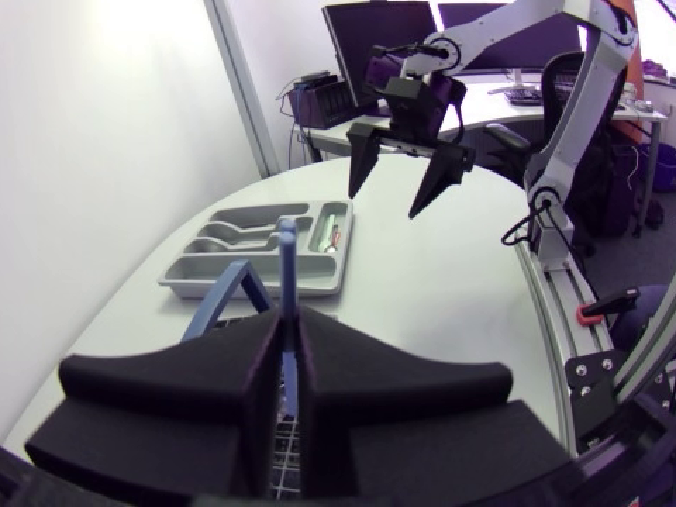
<question>Is the distance from the camera to the surface at column 164, row 71 smaller than the distance from the camera to the surface at column 242, row 27?</question>
<answer>Yep.</answer>
<question>Which one is more in the foreground, the surface at column 540, row 410 or the surface at column 176, row 72? Reply in plain English.</question>
<answer>In the comparison between the surface at column 540, row 410 and the surface at column 176, row 72, the closer to the camera is the surface at column 540, row 410.</answer>
<question>the depth at the surface at column 285, row 214? Reply in plain English.</question>
<answer>The surface at column 285, row 214 lies at roughly 73.6 cm from the camera.</answer>
<question>The surface at column 310, row 233 is how far from the camera? Reply in plain English.</question>
<answer>The surface at column 310, row 233 has a depth from the camera of 61.7 cm.</answer>
<question>Compute the depth of the surface at column 286, row 124 in camera coordinates. Reply in plain English.</question>
<answer>The surface at column 286, row 124 sits 165.4 cm from the camera.</answer>
<question>Let me check the distance from the surface at column 164, row 71 to the surface at column 176, row 72. Reply in plain English.</question>
<answer>The surface at column 164, row 71 and the surface at column 176, row 72 are 6.5 cm apart.</answer>
<question>Calculate the distance from the surface at column 540, row 410 to the surface at column 242, row 27. Reply in plain English.</question>
<answer>Between the surface at column 540, row 410 and the surface at column 242, row 27, the distance is 177.1 cm.</answer>
<question>Find the real distance, not the image one, between the surface at column 285, row 214 and the surface at column 310, row 233. Reply in plain English.</question>
<answer>The surface at column 310, row 233 lies at a distance from the surface at column 285, row 214 of about 14.7 cm.</answer>
